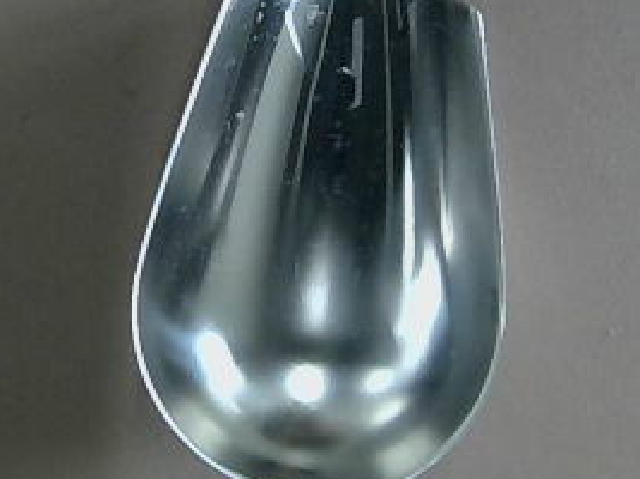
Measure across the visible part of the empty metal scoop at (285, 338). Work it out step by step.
Actual size ≈ 9.8 cm
Endpoints: (137, 338), (497, 338)
Size in pixels = 497 − 137 = 360 px
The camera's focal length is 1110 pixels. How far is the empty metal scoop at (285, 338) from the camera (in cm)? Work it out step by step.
Depth = focal length × actual size ÷ size in pixels = 1110 × 9.8 ÷ 360 = 30.2 cm
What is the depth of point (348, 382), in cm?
30.2
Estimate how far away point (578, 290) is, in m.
0.326
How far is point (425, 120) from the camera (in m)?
0.307
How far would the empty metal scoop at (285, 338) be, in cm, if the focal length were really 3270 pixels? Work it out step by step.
Depth = focal length × actual size ÷ size in pixels = 3270 × 9.8 ÷ 360 = 89.0 cm
